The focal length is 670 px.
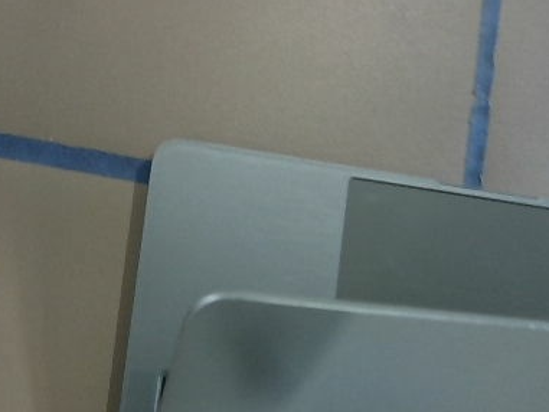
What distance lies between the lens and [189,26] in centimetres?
28.6

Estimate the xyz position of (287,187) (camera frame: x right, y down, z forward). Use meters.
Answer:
(0.005, -0.008, 0.284)

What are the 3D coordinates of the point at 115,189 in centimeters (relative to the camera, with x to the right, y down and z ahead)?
(-6.5, -0.7, 27.2)

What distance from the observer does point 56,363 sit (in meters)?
0.262

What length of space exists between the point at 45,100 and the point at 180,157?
5.9 cm

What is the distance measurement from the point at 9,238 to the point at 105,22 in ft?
0.318

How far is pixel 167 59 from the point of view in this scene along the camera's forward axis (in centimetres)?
28.2

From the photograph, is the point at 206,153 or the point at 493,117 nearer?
the point at 206,153

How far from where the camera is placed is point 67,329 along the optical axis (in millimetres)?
264

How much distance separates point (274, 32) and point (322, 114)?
0.136 ft

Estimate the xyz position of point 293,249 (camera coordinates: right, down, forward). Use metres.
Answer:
(0.008, 0.019, 0.283)

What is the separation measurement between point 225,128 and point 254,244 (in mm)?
51

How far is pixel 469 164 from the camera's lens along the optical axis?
0.319 metres

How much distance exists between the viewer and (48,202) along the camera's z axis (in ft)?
0.867

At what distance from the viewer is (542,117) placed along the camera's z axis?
1.090ft

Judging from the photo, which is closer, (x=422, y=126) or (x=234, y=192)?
(x=234, y=192)

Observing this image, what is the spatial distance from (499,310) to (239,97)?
0.151m

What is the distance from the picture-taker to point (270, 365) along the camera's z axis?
189 millimetres

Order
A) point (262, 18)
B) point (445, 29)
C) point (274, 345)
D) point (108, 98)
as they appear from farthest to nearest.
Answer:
1. point (445, 29)
2. point (262, 18)
3. point (108, 98)
4. point (274, 345)

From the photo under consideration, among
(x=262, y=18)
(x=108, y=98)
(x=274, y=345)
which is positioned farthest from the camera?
(x=262, y=18)

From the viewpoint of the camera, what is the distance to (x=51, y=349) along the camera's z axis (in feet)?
0.858

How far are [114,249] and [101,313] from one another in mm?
26

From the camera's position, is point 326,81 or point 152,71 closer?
point 152,71
